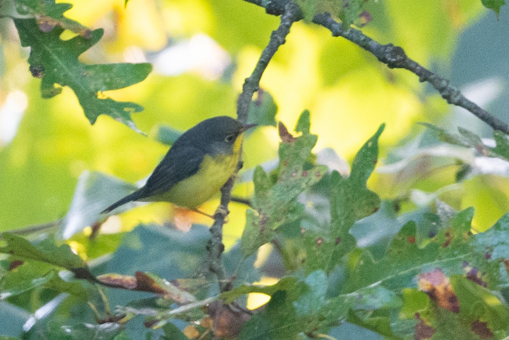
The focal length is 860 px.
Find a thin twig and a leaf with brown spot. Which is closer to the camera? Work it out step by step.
Thin twig: pixel (168, 312), depth ~ 54.5 cm
Leaf with brown spot: pixel (281, 189), depth ~ 60.7 cm
Compare the depths: 54.5 < 60.7
Closer: thin twig
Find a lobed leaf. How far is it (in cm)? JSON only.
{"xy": [343, 211], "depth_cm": 61.7}
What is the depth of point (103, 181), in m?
0.81
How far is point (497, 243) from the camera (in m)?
0.59
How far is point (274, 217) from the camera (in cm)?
59.7
